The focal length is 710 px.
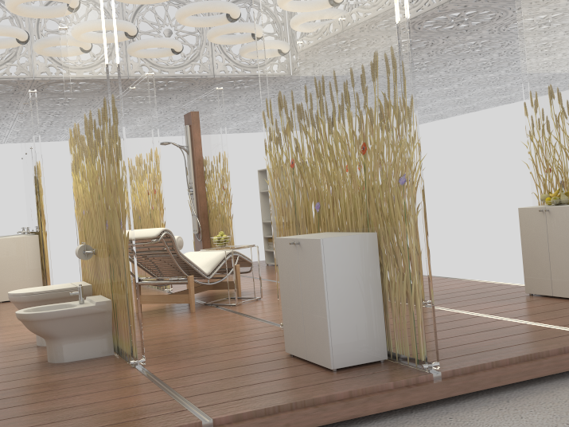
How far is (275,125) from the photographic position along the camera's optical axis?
16.7 ft

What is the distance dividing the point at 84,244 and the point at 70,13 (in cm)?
181

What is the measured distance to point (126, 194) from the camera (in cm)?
440

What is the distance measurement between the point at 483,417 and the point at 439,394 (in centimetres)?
25

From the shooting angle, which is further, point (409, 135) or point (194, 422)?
point (409, 135)

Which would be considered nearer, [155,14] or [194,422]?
[194,422]

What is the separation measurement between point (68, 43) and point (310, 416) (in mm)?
3708

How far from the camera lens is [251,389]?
3.63 meters

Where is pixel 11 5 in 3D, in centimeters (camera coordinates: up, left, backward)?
(195, 256, -647)

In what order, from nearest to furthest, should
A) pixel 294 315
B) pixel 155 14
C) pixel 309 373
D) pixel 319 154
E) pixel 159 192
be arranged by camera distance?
pixel 309 373 < pixel 294 315 < pixel 319 154 < pixel 159 192 < pixel 155 14

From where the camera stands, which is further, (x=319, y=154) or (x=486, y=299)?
(x=486, y=299)

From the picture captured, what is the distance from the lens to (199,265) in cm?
704

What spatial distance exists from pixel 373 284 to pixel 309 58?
1534 millimetres

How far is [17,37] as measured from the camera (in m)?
7.58

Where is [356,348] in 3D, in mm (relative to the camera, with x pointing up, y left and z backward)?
(-740, -391, -3911)

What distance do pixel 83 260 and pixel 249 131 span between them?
12264 mm

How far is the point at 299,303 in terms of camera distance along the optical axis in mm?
4138

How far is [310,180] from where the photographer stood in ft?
15.3

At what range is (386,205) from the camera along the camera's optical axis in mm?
3892

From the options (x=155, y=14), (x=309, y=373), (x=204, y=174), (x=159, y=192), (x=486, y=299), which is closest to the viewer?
(x=309, y=373)

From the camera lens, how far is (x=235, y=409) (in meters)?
3.28

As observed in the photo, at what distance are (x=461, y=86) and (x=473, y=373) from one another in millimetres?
10232

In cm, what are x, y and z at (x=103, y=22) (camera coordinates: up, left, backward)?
(118, 112, -431)
